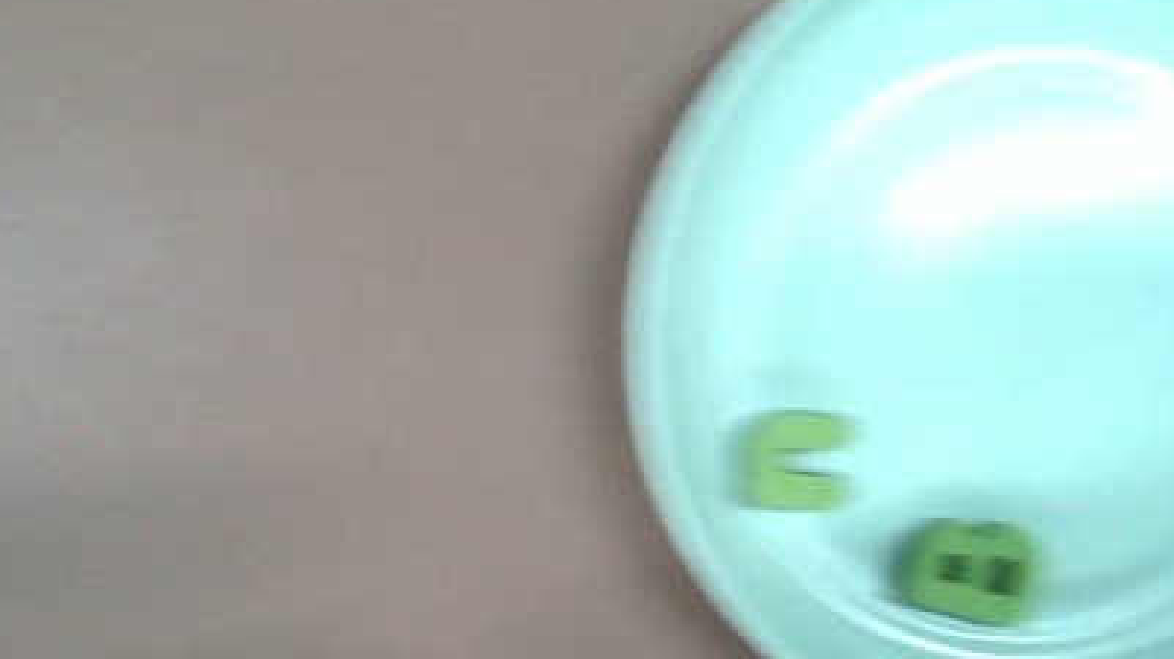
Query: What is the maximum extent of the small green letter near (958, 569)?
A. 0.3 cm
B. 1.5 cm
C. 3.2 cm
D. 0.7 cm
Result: C.
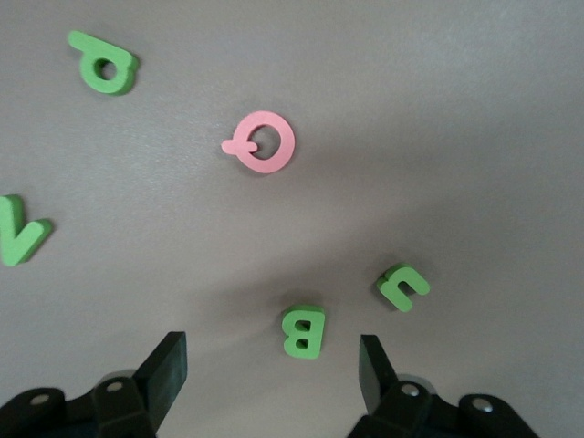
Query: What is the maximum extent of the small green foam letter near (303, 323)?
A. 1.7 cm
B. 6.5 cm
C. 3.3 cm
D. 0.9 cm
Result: C.
